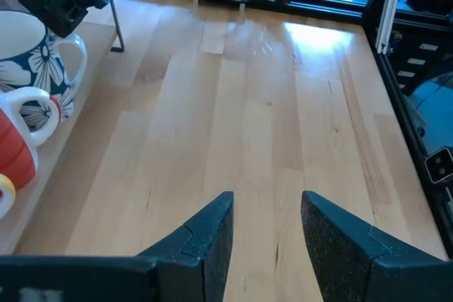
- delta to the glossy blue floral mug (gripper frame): Left 22.6 cm, up 6.5 cm, forward 17.8 cm.
